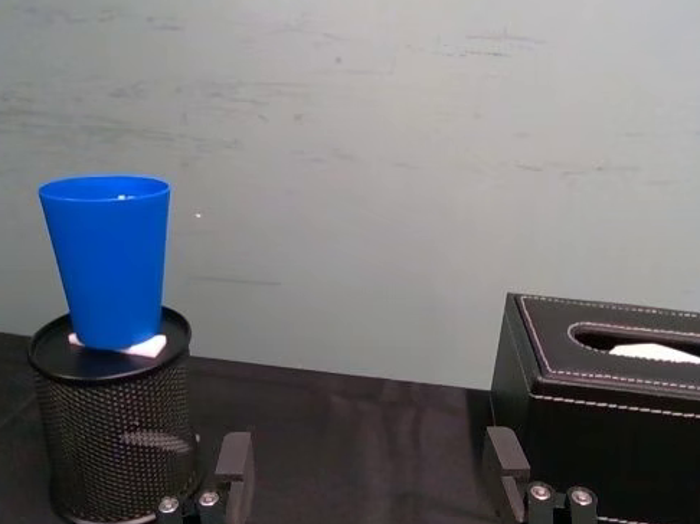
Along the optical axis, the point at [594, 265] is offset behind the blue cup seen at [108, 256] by 46.8 cm.
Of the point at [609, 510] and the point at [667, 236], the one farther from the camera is the point at [667, 236].
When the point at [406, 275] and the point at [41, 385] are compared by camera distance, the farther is the point at [406, 275].
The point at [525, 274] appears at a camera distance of 74.2 cm.
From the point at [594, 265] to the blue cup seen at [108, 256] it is 63.1 cm.
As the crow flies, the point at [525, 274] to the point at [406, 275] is 15.1 cm.
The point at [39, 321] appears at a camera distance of 83.2 cm.
